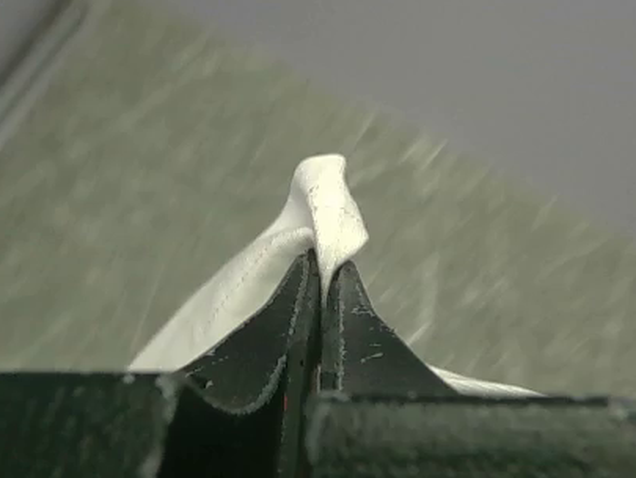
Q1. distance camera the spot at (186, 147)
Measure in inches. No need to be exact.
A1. The spot at (186, 147) sits about 28 in away.

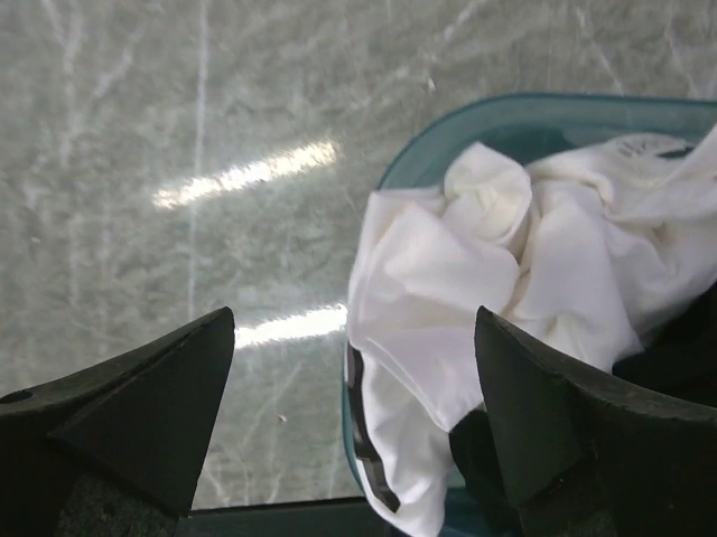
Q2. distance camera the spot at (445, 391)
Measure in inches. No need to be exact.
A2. The spot at (445, 391) sits about 7 in away.

